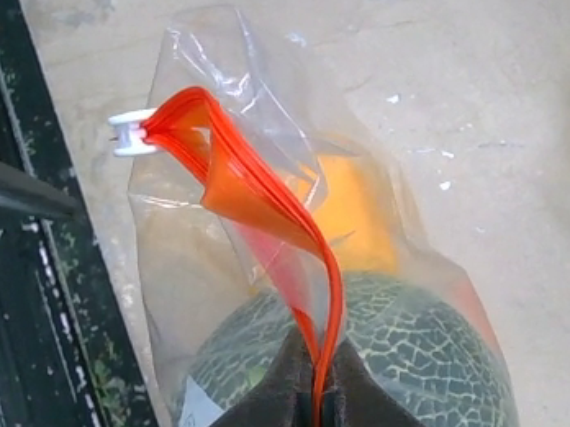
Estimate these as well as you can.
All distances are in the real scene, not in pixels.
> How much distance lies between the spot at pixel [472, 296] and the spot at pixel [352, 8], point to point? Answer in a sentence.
I get 22.5 cm.
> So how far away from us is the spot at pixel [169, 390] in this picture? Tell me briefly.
Approximately 40.7 cm.
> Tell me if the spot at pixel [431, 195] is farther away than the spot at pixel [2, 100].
No
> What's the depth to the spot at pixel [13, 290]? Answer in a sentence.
That's 44.8 cm.
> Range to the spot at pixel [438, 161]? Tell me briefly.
Approximately 42.7 cm.
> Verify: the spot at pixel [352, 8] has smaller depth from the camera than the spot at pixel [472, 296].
No
